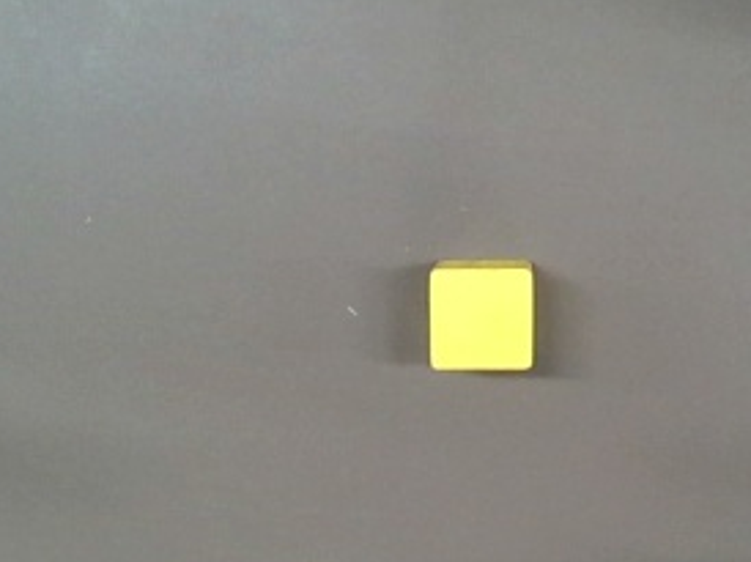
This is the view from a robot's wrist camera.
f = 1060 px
Input: Do you know how wide the yellow block at (483,297) is? Tell me briefly.
Output: 1.9in wide.
